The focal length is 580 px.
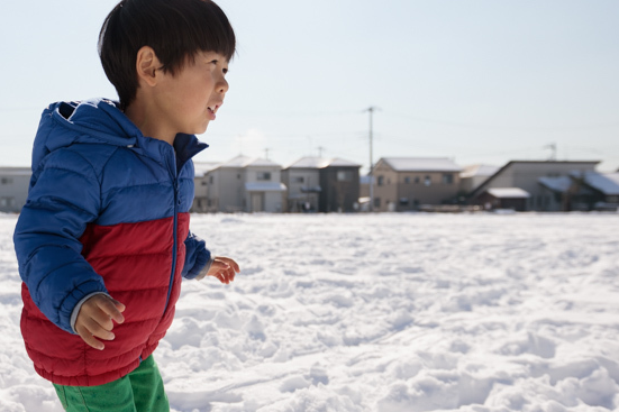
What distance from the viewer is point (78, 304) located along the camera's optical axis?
1195mm

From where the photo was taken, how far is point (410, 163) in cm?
5878

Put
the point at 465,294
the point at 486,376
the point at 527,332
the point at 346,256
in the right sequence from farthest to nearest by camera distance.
the point at 346,256 → the point at 465,294 → the point at 527,332 → the point at 486,376

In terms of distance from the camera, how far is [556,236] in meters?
14.7

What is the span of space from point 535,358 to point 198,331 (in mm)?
1951

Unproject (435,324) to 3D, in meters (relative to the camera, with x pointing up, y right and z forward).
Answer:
(-0.89, 0.85, 4.59)

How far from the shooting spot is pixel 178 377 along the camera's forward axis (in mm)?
3070

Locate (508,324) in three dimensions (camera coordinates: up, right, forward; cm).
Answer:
(-87, 132, 456)

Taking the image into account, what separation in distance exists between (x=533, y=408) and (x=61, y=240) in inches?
90.9

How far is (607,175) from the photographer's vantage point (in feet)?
192

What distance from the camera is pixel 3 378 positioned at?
2713mm

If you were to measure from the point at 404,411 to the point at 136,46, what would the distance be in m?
2.04

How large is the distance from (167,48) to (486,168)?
64.7 meters

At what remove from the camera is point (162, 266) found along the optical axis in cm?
151

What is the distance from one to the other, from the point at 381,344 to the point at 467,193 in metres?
57.1

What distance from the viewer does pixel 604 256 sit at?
9769 mm

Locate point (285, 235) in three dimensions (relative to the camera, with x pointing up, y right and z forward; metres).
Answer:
(-0.71, -0.69, 13.84)

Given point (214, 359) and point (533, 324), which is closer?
point (214, 359)

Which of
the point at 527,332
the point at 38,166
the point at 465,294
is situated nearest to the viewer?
the point at 38,166

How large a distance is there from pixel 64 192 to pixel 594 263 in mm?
8613

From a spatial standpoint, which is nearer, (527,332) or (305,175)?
(527,332)

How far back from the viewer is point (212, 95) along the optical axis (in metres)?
1.58

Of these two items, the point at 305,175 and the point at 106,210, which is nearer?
the point at 106,210
